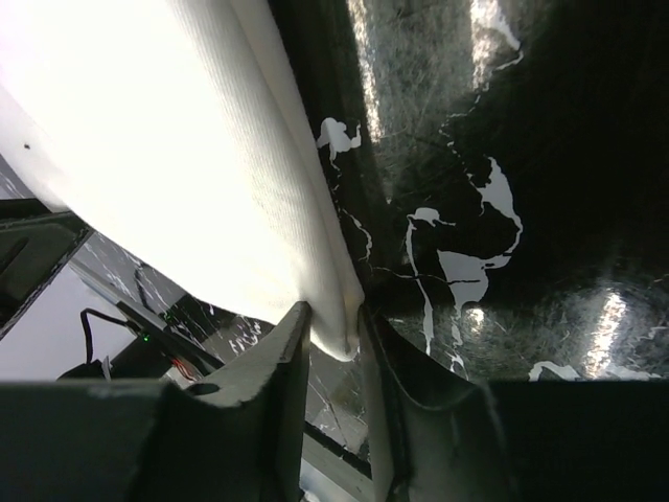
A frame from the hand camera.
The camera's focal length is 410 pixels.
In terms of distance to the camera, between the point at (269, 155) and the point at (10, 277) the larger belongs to the point at (10, 277).
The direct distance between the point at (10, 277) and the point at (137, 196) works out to 5 inches.
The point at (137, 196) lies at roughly 6 inches from the camera.
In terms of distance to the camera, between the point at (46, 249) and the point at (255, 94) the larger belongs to the point at (46, 249).
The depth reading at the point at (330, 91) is 4 inches.
